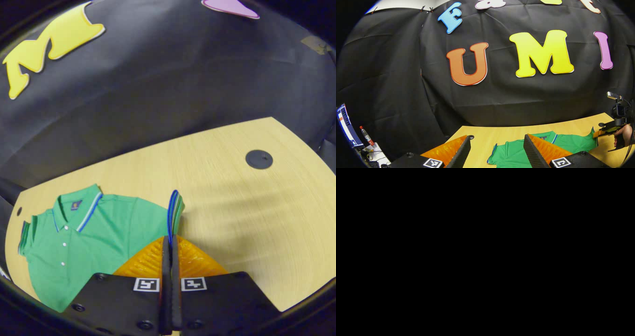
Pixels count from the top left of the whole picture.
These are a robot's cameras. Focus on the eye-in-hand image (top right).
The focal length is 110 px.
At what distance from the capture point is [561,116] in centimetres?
50.6

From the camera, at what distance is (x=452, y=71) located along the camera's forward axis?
0.715 metres

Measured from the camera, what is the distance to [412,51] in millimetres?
704

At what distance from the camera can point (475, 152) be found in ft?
1.338

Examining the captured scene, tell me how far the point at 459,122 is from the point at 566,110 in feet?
2.485

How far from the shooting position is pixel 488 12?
1.972 ft

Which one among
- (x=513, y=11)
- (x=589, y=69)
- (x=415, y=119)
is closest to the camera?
(x=589, y=69)

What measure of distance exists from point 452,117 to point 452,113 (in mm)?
49

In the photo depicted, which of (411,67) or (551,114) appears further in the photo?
(411,67)

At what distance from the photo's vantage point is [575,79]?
1.472ft

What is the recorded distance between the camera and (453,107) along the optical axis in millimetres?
738

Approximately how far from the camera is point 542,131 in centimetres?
47.1

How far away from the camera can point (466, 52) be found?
0.674 meters

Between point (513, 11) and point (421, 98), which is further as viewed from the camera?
point (421, 98)

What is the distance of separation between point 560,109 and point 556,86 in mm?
162

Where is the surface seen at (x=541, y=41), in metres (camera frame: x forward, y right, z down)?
(0.499, 0.296, -0.278)

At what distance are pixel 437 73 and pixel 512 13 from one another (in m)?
0.691

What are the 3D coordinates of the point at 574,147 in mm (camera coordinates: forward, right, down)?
(259, 369, 298)

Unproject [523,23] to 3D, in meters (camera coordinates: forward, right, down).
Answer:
(0.528, 0.211, -0.423)

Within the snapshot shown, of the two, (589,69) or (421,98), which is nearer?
(589,69)

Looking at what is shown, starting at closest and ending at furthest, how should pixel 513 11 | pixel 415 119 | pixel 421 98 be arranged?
1. pixel 513 11
2. pixel 415 119
3. pixel 421 98

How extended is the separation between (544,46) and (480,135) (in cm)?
67.8

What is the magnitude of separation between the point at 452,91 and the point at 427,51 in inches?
16.89
